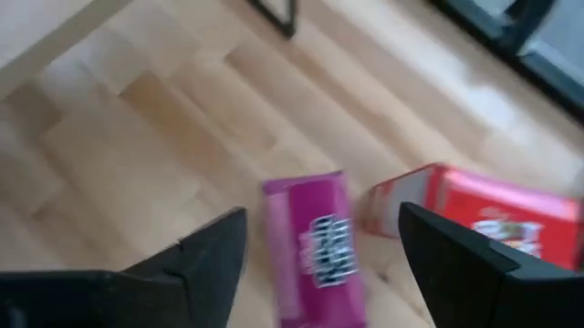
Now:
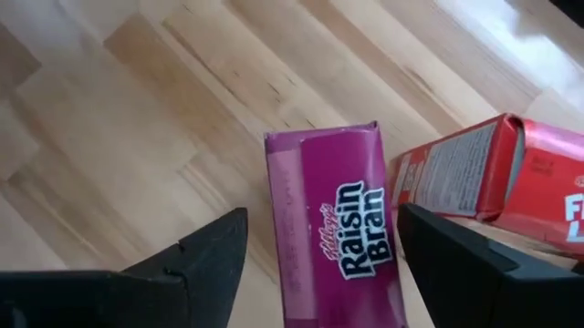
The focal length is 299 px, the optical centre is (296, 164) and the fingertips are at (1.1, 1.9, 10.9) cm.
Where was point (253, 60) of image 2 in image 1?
[248, 108]
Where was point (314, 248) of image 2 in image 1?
[296, 265]
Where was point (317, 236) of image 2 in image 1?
[298, 256]
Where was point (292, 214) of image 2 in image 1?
[280, 241]
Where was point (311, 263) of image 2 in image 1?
[295, 277]
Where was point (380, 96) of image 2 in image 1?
[356, 136]
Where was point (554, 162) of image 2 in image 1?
[465, 199]
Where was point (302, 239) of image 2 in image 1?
[288, 259]
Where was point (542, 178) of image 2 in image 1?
[458, 209]
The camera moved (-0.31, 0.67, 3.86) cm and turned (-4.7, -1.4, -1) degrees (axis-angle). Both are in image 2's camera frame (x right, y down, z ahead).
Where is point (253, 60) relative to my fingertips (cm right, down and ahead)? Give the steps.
Match in image 1: (248, 108)
Lens distortion: small
Corrected for the turn = (248, 108) rotated by (4.7, 1.4, 1) degrees = (256, 82)
Parallax in y = 82 - 60 = 22 px
Pixels from centre = 82 - 164 = -82 px
Depth = (focal length * move down - pixels from centre * move ahead) / parallax = (299 * 0.67 - (-82) * 3.86) / 22 = (200.33 - (-316.52)) / 22 = 516.85 / 22 = 23.5 cm
Right of the camera = (x - centre x) * depth / focal length = (253 - 296) * 23.5 / 299 = -3.4 cm
Down from the camera = (y - centre y) * depth / focal length = (60 - 164) * 23.5 / 299 = -8.2 cm
From the fingertips = (right, down, depth) - fingertips = (-3.4, -8.2, 23.5) - (1.1, 1.9, 10.9) = (-4.5, -10.1, 12.6) cm
Between the fingers? no
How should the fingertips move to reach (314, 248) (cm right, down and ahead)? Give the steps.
Match in image 1: (296, 265)
Lens distortion: small
Corrected for the turn = (296, 265) rotated by (4.7, 1.4, 1) degrees = (302, 238)
Parallax in x = 302 - 314 = -12 px
Pixels from centre = 302 - 296 = 6 px
Depth = (focal length * move right - pixels from centre * move ahead) / parallax = (299 * (-0.31) - 6 * 3.86) / (-12) = (-92.69 - 23.16) / (-12) = -115.85 / (-12) = 9.7 cm
Right of the camera = (x - centre x) * depth / focal length = (314 - 296) * 9.7 / 299 = 0.6 cm
Down from the camera = (y - centre y) * depth / focal length = (248 - 164) * 9.7 / 299 = 2.7 cm
From the fingertips = (right, down, depth) - fingertips = (0.6, 2.7, 9.7) - (1.1, 1.9, 10.9) = (-0.5, 0.8, -1.2) cm
Between the fingers? yes
